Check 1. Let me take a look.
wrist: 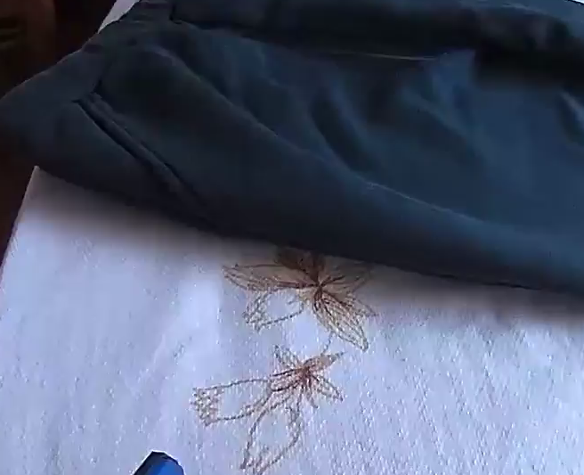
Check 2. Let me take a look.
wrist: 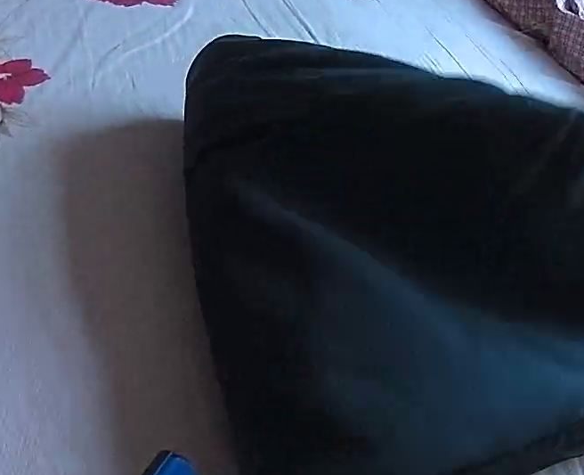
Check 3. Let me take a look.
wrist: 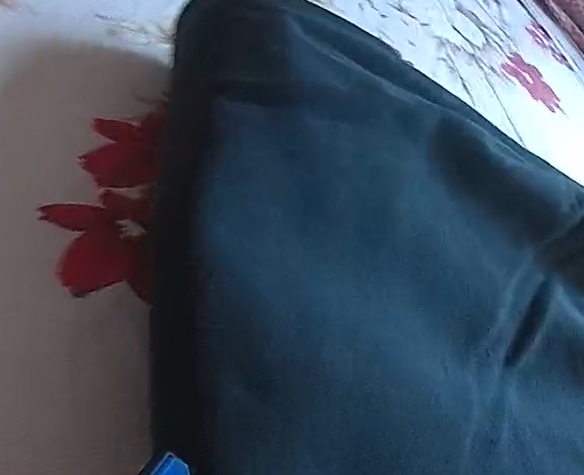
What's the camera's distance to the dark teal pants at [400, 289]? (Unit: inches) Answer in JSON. {"estimate_in": 6.9}
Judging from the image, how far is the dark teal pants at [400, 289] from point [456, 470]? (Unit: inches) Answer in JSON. {"estimate_in": 2.4}
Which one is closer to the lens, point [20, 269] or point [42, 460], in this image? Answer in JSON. {"estimate": "point [42, 460]"}
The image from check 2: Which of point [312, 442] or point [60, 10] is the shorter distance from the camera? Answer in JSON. {"estimate": "point [312, 442]"}
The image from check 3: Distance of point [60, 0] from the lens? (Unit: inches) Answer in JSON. {"estimate_in": 9.2}
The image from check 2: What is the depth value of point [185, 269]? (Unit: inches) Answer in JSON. {"estimate_in": 10.0}
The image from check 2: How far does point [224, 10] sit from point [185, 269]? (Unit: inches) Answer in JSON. {"estimate_in": 11.0}
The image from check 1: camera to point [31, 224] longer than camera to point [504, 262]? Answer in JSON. {"estimate": true}
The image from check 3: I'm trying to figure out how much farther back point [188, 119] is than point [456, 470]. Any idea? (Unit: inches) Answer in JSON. {"estimate_in": 1.3}
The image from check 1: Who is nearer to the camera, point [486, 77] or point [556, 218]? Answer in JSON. {"estimate": "point [556, 218]"}
